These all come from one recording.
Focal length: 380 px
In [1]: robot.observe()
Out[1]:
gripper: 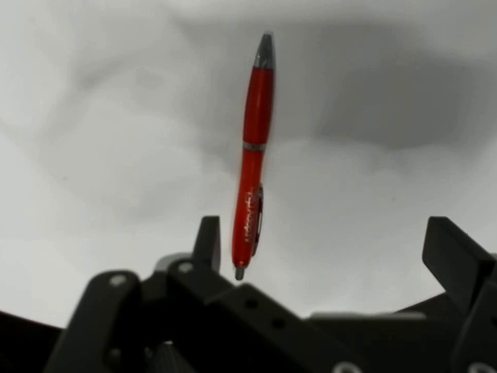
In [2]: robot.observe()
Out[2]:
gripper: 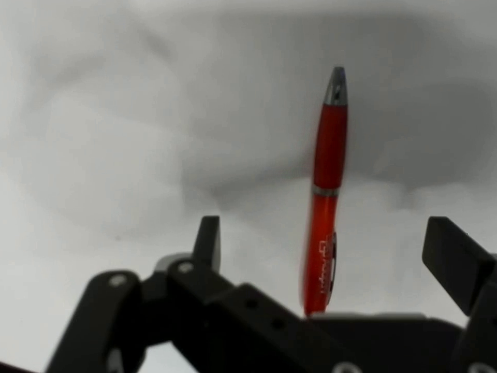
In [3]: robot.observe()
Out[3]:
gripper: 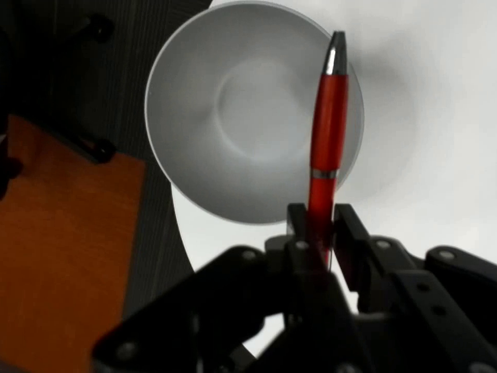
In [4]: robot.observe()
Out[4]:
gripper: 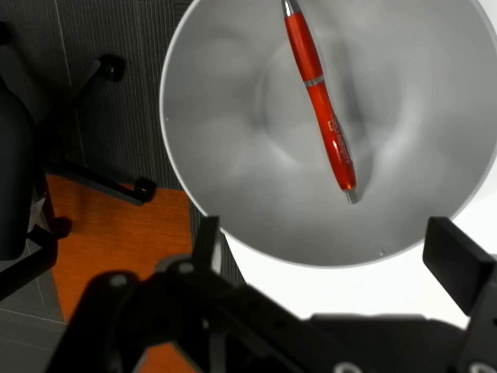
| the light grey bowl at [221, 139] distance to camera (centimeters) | 25.1 |
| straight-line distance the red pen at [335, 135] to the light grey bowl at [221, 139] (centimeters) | 7.3 |
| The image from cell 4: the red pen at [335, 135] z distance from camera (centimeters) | 24.2 |
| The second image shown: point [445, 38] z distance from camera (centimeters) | 16.0 |
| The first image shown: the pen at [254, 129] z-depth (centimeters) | 19.5 |
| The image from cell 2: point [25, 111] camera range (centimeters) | 17.1 |
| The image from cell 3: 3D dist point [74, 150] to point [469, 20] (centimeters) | 108.0 |
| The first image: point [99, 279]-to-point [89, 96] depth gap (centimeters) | 8.9 |
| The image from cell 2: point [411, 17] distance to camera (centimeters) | 15.7 |
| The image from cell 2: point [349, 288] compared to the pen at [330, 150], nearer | pen at [330, 150] |
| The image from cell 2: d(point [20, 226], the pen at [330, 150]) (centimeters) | 15.8 |
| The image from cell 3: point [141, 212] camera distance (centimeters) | 127.3 |
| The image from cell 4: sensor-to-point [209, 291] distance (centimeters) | 10.0 |
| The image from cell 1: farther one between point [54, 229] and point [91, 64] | point [54, 229] |
